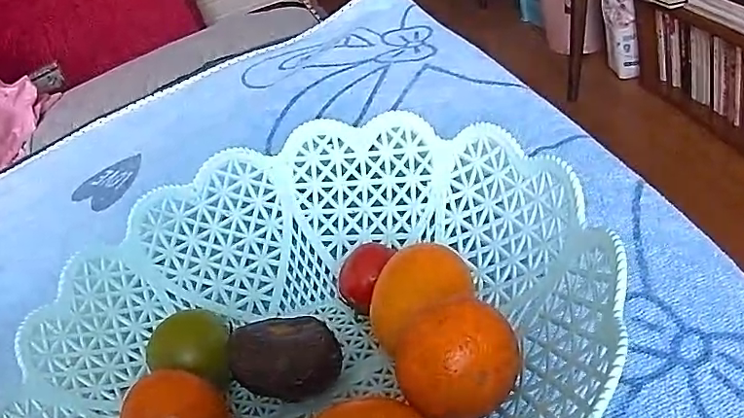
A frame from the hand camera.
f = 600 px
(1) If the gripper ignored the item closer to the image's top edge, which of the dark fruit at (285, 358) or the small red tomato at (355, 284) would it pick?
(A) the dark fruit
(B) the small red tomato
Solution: A
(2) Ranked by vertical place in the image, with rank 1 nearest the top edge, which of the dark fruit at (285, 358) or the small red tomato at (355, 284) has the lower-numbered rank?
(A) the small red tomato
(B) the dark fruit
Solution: A
